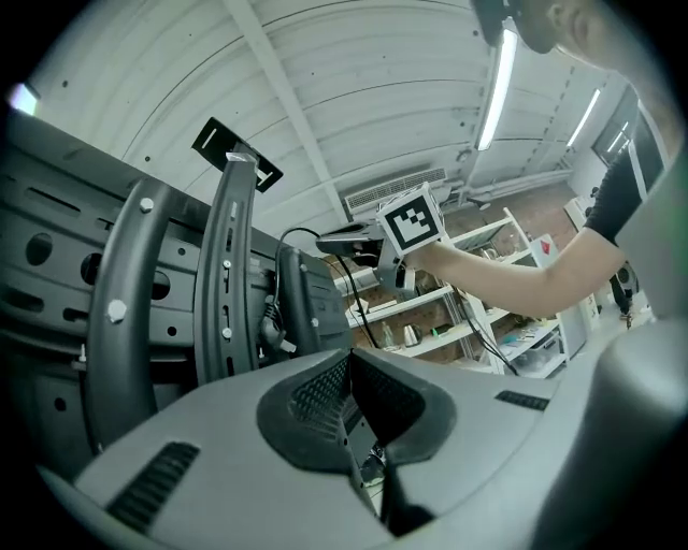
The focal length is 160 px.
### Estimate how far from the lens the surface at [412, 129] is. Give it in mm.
1234 millimeters.

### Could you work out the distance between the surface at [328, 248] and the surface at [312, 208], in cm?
191.8 centimeters.

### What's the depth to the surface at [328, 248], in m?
0.253 meters.

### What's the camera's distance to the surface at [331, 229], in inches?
96.5 inches.

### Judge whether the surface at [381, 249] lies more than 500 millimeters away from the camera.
No.

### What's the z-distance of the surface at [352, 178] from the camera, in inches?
67.5 inches.

